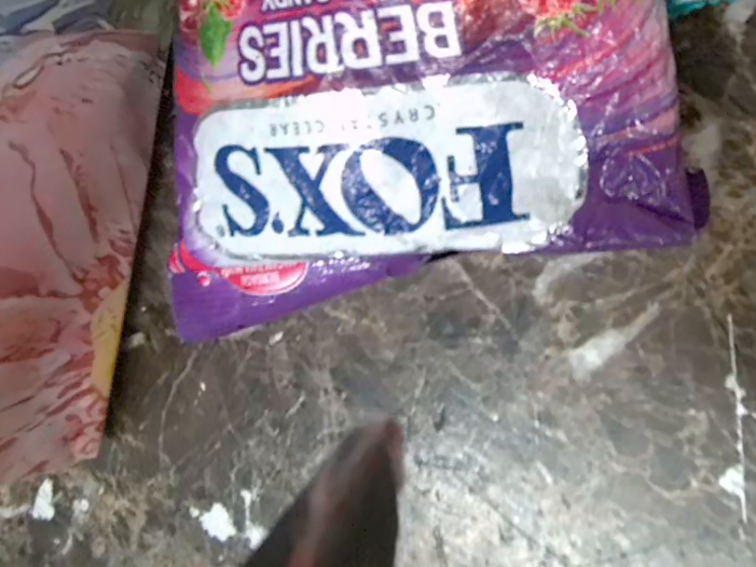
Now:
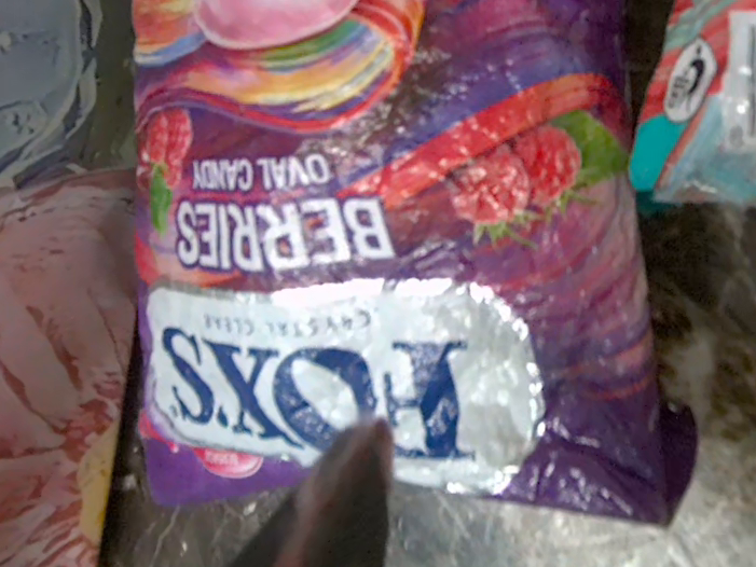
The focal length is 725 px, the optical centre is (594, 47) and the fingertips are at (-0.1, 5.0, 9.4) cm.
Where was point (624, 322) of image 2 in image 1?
[659, 92]
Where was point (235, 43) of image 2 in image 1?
out of view
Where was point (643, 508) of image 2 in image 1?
[673, 237]
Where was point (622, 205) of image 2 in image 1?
[657, 2]
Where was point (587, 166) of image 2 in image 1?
out of view
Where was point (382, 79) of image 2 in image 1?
out of view
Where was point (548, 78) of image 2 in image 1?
out of view
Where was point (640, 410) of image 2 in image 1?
[672, 160]
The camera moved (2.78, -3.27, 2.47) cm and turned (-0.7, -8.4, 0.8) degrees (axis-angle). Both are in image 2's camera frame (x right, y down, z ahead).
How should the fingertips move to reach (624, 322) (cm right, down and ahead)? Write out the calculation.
Same point in image 1: (659, 92)
Lens distortion: small
Without the rotation = (659, 92) rotated by (0.7, 8.4, -0.8) degrees = (769, 82)
Disparity in y = 82 - 322 = -240 px
Pixels from centre = 82 - 47 = 35 px
Depth = (focal length * move down - pixels from centre * move ahead) / disparity = (725 * (-3.27) - 35 * 2.47) / (-240) = (-2370.75 - 86.45) / (-240) = -2457.2 / (-240) = 10.2 cm
Right of the camera: about 0.4 cm
Down from the camera: about 3.6 cm
From the fingertips = (right, down, depth) - fingertips = (0.4, 3.6, 10.2) - (-0.1, 5.0, 9.4) = (0.5, -1.4, 0.8) cm
Between the fingers? maybe
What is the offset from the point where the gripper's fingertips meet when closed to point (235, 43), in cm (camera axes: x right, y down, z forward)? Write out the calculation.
Same point in image 1: out of view, so can't triangulate
Depth: about 12.8 cm
Right of the camera = (x - centre x) * depth / focal length = (235 - 594) * 12.8 / 725 = -6.3 cm
Down from the camera = (y - centre y) * depth / focal length = (43 - 47) * 12.8 / 725 = -0.1 cm
From the fingertips = (right, down, depth) - fingertips = (-6.3, -0.1, 12.8) - (-0.1, 5.0, 9.4) = (-6.2, -5.1, 3.4) cm
Between the fingers? no
